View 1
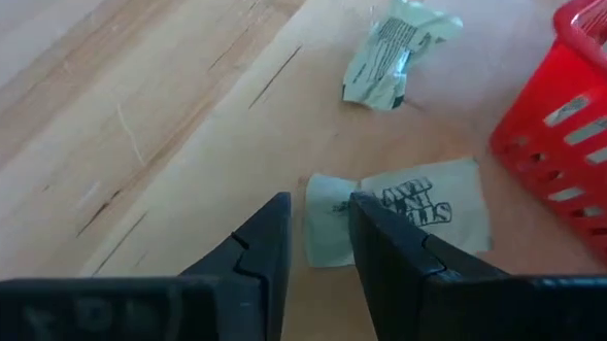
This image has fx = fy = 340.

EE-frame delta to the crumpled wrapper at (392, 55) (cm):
2.7 to the right, 4.6 up and 3.9 forward
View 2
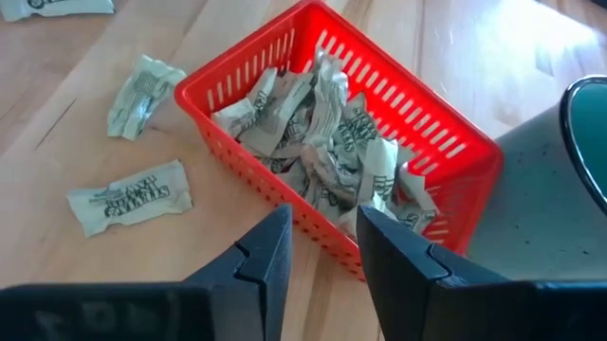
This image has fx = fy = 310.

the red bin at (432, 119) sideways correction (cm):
6.8 to the right
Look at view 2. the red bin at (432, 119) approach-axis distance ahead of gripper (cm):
9.0
